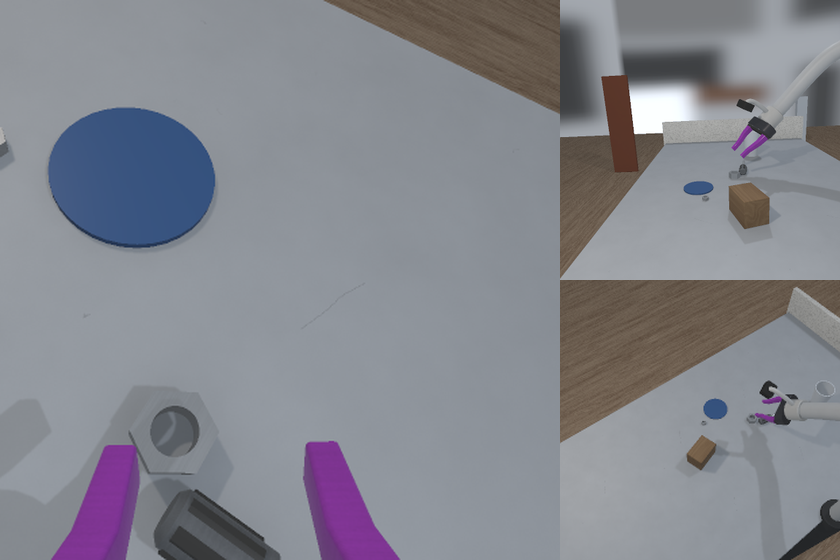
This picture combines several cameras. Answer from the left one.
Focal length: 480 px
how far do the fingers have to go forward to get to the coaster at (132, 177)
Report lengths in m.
0.15
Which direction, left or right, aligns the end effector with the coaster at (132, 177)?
left
